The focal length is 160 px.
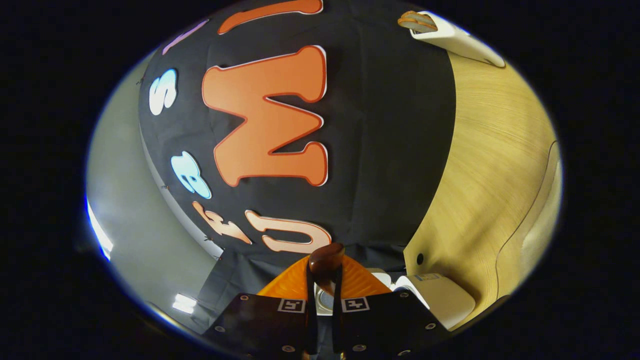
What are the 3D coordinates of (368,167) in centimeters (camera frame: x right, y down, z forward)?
(11.5, -4.5, 37.8)

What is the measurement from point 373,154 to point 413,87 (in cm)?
21.7

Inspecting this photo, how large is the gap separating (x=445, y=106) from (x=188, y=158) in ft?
2.61

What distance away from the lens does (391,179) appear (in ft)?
1.29

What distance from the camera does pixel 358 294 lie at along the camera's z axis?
6.7 cm

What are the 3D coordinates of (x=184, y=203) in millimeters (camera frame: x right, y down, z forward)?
(-688, 111, 579)

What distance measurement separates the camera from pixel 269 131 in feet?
1.09

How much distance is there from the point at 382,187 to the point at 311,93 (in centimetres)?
31.6

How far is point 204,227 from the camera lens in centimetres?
67.0

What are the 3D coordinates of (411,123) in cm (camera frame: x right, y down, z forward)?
(21.1, -16.0, 30.6)

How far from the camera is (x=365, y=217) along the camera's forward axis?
476 millimetres

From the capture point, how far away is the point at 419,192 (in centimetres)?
41.6

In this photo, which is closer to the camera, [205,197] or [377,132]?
[377,132]

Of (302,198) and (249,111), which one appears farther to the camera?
(302,198)

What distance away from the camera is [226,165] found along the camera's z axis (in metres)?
0.40

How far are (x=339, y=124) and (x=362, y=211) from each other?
292 millimetres

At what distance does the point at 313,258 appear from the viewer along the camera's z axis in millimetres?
96

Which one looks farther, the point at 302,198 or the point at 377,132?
the point at 302,198

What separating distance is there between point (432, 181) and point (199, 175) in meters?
0.76

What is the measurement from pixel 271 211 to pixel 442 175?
1.824 ft

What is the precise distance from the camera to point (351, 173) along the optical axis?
390 mm
